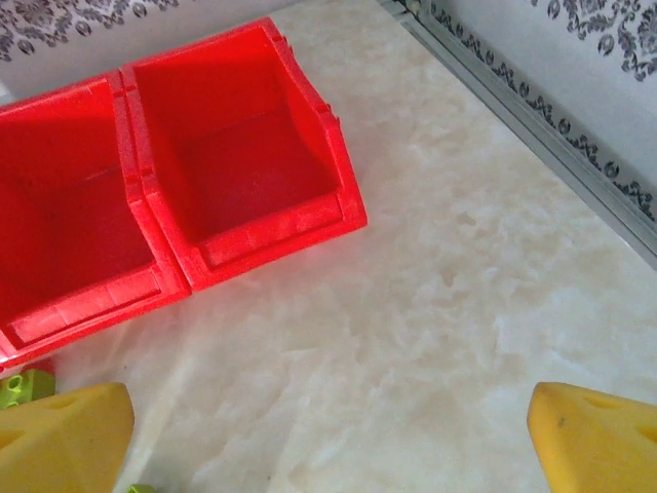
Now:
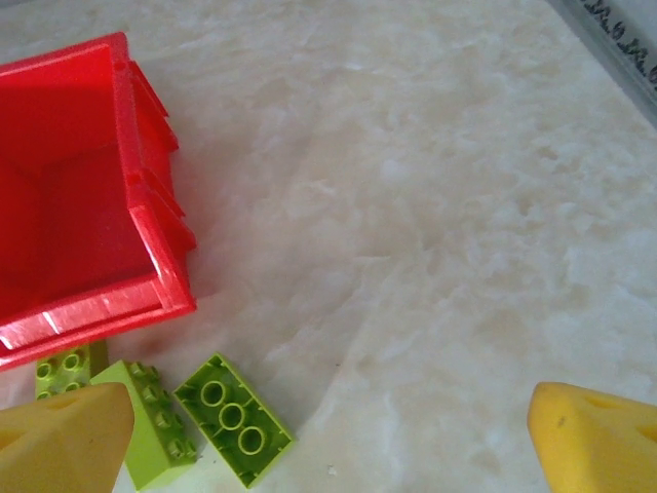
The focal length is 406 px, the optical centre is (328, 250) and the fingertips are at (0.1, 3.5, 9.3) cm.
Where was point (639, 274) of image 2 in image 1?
[569, 335]
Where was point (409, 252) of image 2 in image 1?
[336, 340]
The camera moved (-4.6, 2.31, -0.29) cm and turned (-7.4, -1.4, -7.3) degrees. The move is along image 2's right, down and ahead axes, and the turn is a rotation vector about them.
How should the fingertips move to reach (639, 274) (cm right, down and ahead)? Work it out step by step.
Match in image 1: (569, 335)
Lens distortion: small
Corrected for the turn = (569, 335) rotated by (7.4, 1.4, 7.3) degrees = (567, 312)
Parallax in x = 567 - 639 = -72 px
Pixels from centre = 567 - 328 = 239 px
Depth = (focal length · move right - pixels from centre · move ahead) / parallax = (406 · (-4.6) - 239 · (-0.29)) / (-72) = (-1867.6 - (-69.31)) / (-72) = -1798.29 / (-72) = 25.0 cm
Right of the camera ≈ 19.4 cm
Down from the camera ≈ 1.5 cm
From the fingertips = (right, down, depth) - fingertips = (19.4, 1.5, 25.0) - (0.1, 3.5, 9.3) = (19.3, -2.0, 15.7) cm
Between the fingers? no
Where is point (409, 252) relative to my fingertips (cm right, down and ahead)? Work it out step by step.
Match in image 1: (336, 340)
Lens distortion: small
Corrected for the turn = (336, 340) rotated by (7.4, 1.4, 7.3) degrees = (338, 287)
Parallax in x = 338 - 409 = -71 px
Pixels from centre = 338 - 328 = 10 px
Depth = (focal length · move right - pixels from centre · move ahead) / parallax = (406 · (-4.6) - 10 · (-0.29)) / (-71) = (-1867.6 - (-2.9)) / (-71) = -1864.7 / (-71) = 26.3 cm
Right of the camera = (x - centre x) · depth / focal length = (409 - 328) · 26.3 / 406 = 5.2 cm
Down from the camera = (y - centre y) · depth / focal length = (252 - 250) · 26.3 / 406 = 0.1 cm
From the fingertips = (right, down, depth) - fingertips = (5.2, 0.1, 26.3) - (0.1, 3.5, 9.3) = (5.1, -3.4, 17.0) cm
Between the fingers? no
